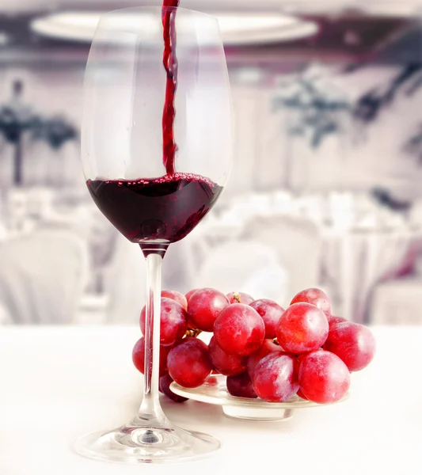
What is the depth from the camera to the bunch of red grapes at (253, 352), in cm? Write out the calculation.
Edges: (159, 344), (374, 344)
Real size parallel to the image plane ≈ 11.4 cm
Size in pixels = 374 - 159 = 215 px
Focal length ≈ 1220 px
Distance from the camera = focal length · real size / size in pixels = 1220 · 11.4 / 215 = 64.7 cm
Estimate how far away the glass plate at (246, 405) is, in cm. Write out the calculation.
Edges: (170, 384), (328, 404)
Real size parallel to the image plane ≈ 8.4 cm
Size in pixels = √((328 - 170)² + (404 - 384)²) = 159 px
Distance from the camera = focal length · real size / size in pixels = 1220 · 8.4 / 159 = 64.5 cm
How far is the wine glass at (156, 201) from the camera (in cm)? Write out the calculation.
Edges: (164, 0), (155, 462)
Real size parallel to the image plane ≈ 23.1 cm
Size in pixels = √((164 - 155)² + (462 - 0)²) = 462 px
Distance from the camera = focal length · real size / size in pixels = 1220 · 23.1 / 462 = 61.0 cm
